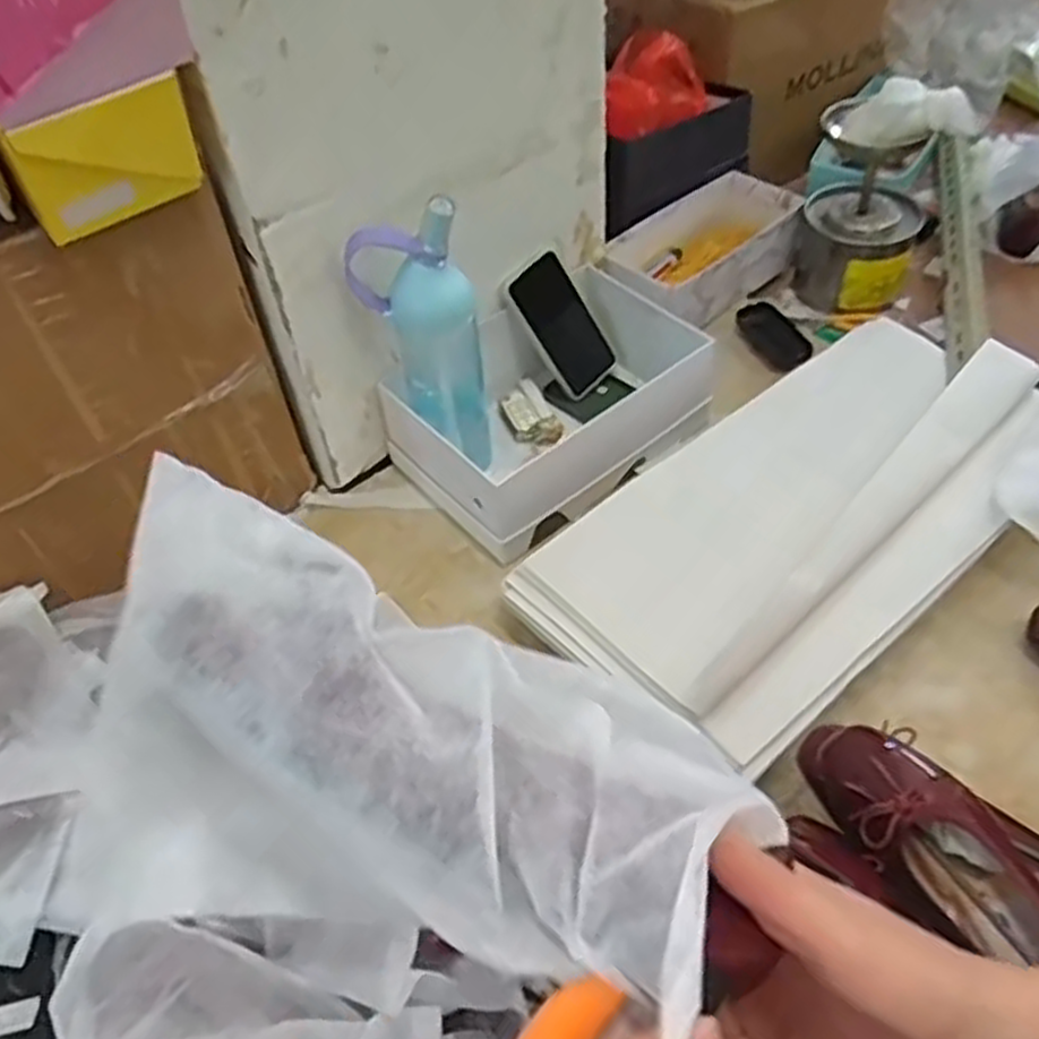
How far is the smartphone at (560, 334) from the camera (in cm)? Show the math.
Edges: (525, 268), (596, 386)
True span parallel to the image plane ≈ 15.1 cm
Span in the image = √((596 - 525)² + (386 - 268)²) = 138 px
Focal length ≈ 890 px
Depth = focal length · true span / span in the image = 890 · 15.1 / 138 = 97.4 cm
